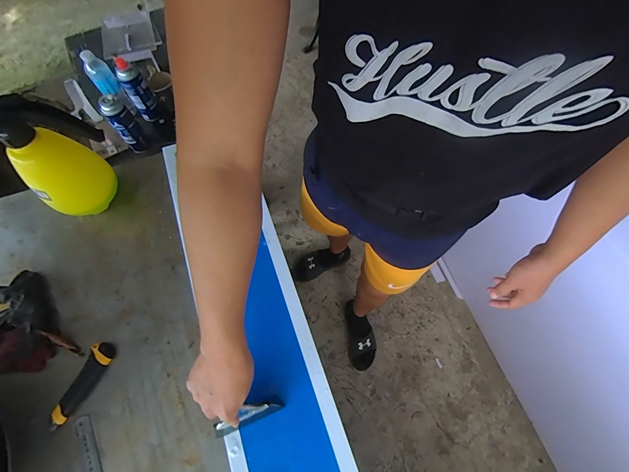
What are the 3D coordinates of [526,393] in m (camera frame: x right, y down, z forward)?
(0.837, 0.624, 1.189)

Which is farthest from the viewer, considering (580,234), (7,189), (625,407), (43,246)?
(7,189)

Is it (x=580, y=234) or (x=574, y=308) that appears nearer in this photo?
(x=580, y=234)

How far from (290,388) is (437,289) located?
3.298 ft

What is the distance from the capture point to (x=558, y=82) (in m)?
0.20

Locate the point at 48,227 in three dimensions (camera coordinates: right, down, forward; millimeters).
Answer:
(-585, -19, 656)

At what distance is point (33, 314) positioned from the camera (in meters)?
0.57

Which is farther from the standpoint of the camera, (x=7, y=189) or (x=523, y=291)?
(x=7, y=189)

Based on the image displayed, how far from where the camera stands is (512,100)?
22.7 cm

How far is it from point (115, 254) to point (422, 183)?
0.63m

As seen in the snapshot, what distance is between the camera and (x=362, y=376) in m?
1.22

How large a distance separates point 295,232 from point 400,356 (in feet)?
2.36

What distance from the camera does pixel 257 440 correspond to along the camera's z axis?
51.4 centimetres

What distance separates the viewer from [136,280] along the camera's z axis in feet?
2.01

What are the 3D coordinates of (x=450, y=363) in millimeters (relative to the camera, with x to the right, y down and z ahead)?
(558, 526, 1236)

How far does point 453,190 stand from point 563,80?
0.17 m

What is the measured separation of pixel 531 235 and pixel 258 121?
147.1 cm

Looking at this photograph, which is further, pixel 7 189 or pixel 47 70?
pixel 47 70

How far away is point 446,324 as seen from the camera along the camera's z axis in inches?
51.09

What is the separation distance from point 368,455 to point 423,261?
92.2cm

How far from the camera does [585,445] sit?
40.73 inches

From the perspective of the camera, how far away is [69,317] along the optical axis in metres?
0.59

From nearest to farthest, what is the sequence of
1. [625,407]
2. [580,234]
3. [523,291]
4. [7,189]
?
1. [580,234]
2. [523,291]
3. [625,407]
4. [7,189]
